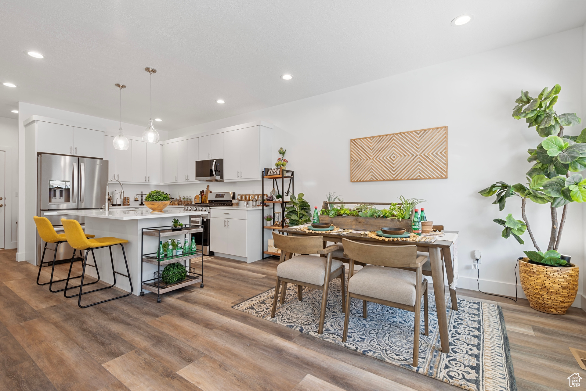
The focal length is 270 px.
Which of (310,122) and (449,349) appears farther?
(310,122)

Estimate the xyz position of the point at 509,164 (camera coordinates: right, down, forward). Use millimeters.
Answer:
(2388, -342, 3008)

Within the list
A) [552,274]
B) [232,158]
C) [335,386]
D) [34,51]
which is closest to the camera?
[335,386]

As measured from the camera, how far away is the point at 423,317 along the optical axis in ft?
8.13

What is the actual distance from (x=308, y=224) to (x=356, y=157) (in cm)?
157

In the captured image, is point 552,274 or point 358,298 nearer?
point 358,298

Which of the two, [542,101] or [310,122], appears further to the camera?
[310,122]

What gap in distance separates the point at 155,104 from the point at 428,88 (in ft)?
14.3

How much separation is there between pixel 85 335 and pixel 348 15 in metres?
3.51

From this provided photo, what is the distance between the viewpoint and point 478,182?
3.18 m

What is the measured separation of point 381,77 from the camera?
3.83m

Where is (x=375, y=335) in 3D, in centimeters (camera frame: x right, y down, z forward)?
(66, 111, 217)

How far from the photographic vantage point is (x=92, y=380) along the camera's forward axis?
1.63m

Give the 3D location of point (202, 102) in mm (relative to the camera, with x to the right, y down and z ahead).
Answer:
(-1598, -1630, 4801)

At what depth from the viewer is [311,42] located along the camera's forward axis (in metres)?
2.92

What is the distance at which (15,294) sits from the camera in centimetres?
306

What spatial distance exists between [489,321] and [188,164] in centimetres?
565

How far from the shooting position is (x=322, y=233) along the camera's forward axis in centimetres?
255

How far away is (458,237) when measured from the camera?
10.8 feet

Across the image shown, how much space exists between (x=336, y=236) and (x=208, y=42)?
242 cm

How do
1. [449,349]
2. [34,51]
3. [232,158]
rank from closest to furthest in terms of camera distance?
[449,349] → [34,51] → [232,158]

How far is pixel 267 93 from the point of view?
4.37 m

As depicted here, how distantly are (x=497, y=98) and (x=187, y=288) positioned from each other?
13.9 ft
